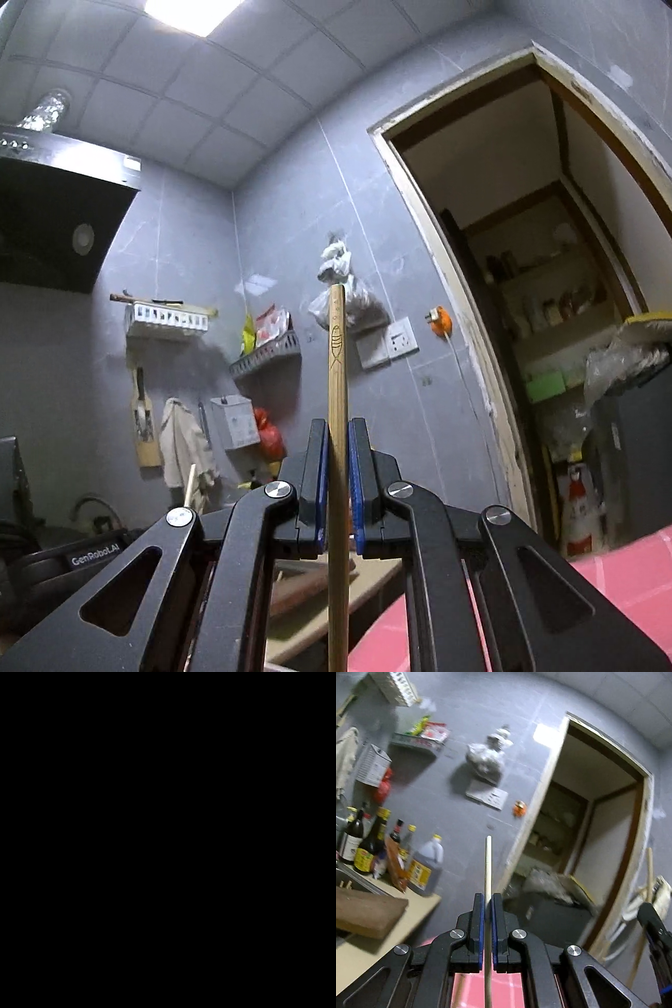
(1) What's the depth of the point at [458, 820] in this frame?
A. 1146 mm B. 521 mm C. 1701 mm D. 773 mm
Solution: D.
(2) If you measured straight from the point at [397, 811] to the wooden cutting board at [338, 910] with a ruler, what would you get?
A. 331 mm B. 606 mm
Solution: B.
(3) Can you tell how much farther the camera is from the point at [567, 829] than from the pink checked tablecloth at [507, 993]?
A. 1886 mm B. 1213 mm C. 2932 mm
Solution: A.
